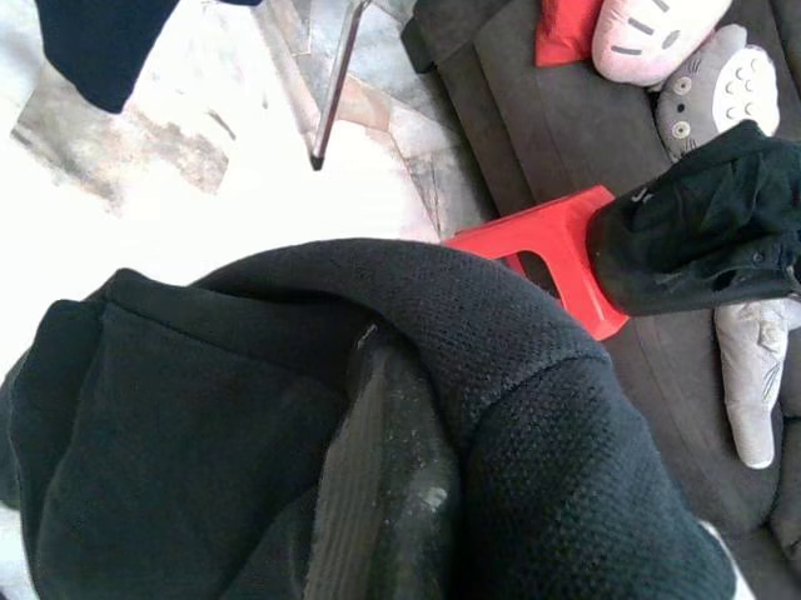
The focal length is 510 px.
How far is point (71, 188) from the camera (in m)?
0.76
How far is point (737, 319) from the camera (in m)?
1.12
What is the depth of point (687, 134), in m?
1.17
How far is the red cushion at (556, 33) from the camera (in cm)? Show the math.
Real size ~ 11.0 cm
Opposite edges: (536, 33), (592, 33)
Apparent size = 592 - 536 = 56 px
Distance from the camera = focal length * real size / apparent size = 510 * 11.0 / 56 = 100.2 cm
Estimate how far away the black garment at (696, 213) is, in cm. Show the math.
Real size ~ 23.3 cm
Opposite edges: (689, 153), (708, 306)
Apparent size = sqrt((708 - 689)**2 + (306 - 153)**2) = 154 px
Distance from the camera = focal length * real size / apparent size = 510 * 23.3 / 154 = 77.2 cm
